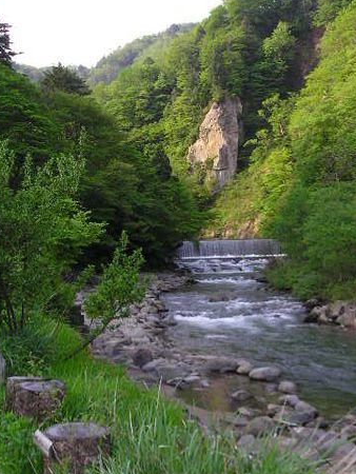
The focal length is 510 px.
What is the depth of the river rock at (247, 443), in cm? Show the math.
Edge pixels: (237, 444), (258, 444)
True size ≈ 13.0 cm
Size in pixels = 258 - 237 = 21 px
Depth = focal length · true size / size in pixels = 510 · 13.0 / 21 = 315.7 cm
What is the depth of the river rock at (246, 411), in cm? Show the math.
Edge pixels: (238, 408), (255, 415)
True size ≈ 28.5 cm
Size in pixels = √((255 - 238)² + (415 - 408)²) = 18 px
Depth = focal length · true size / size in pixels = 510 · 28.5 / 18 = 807.5 cm
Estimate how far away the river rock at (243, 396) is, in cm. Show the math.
Edge pixels: (231, 398), (249, 392)
True size ≈ 31.2 cm
Size in pixels = √((249 - 231)² + (398 - 392)²) = 19 px
Depth = focal length · true size / size in pixels = 510 · 31.2 / 19 = 837.5 cm
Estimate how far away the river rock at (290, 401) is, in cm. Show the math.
Edge pixels: (279, 397), (298, 402)
True size ≈ 31.9 cm
Size in pixels = √((298 - 279)² + (402 - 397)²) = 20 px
Depth = focal length · true size / size in pixels = 510 · 31.9 / 20 = 813.5 cm
